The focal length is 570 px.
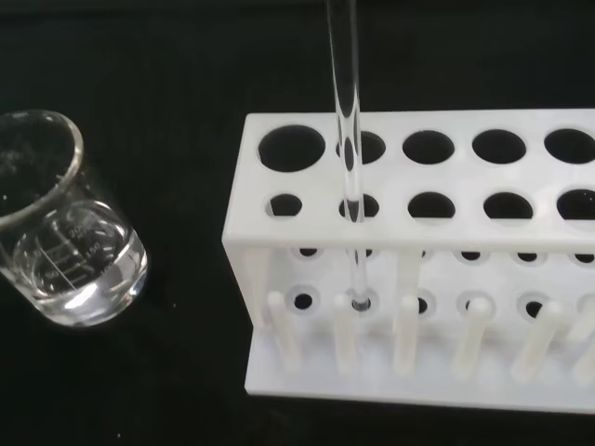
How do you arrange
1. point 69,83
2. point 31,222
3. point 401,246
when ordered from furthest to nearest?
1. point 69,83
2. point 31,222
3. point 401,246

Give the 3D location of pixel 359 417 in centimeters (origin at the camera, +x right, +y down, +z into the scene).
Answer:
(2.7, 9.0, 26.4)

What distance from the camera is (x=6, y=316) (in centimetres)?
31.5

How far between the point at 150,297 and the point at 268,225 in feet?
0.391

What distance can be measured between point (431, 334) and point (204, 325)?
116mm

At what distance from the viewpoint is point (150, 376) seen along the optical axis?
28.6 cm

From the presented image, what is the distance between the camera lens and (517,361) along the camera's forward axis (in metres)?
0.255

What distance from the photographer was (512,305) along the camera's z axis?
11.25 inches

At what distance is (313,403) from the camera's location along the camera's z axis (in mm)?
270

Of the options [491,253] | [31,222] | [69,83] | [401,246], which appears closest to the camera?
[401,246]

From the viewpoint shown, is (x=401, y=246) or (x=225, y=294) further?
(x=225, y=294)

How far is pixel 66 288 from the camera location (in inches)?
10.87

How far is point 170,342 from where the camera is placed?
296mm

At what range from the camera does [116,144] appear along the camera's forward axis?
1.264 feet

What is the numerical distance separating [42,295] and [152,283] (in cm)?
5.9

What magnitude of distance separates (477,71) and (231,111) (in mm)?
171

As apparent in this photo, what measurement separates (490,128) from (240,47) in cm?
24.6

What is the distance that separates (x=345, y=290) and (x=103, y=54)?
11.09 inches

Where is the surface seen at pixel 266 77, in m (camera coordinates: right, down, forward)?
(-0.024, -0.105, 0.410)

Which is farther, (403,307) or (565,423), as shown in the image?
(565,423)

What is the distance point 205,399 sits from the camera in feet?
0.907

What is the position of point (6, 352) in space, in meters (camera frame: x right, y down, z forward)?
(-0.155, 0.068, 0.302)

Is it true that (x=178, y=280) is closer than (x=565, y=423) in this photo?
No
